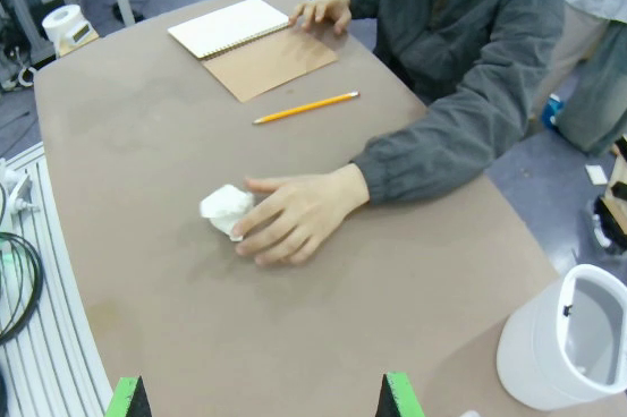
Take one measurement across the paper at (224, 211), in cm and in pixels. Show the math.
Actual span ~ 5.7 cm
Endpoints: (218, 228), (235, 187)
Span in pixels = sqrt((235 - 218)**2 + (228 - 187)**2) = 44 px
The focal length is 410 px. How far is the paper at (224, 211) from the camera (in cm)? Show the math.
Depth = focal length * actual span / span in pixels = 410 * 5.7 / 44 = 53.1 cm
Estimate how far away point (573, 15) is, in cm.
109.3
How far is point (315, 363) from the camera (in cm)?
45.5
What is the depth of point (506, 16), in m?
0.457
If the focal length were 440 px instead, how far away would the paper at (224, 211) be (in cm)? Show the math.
Depth = focal length * actual span / span in pixels = 440 * 5.7 / 44 = 57.0 cm
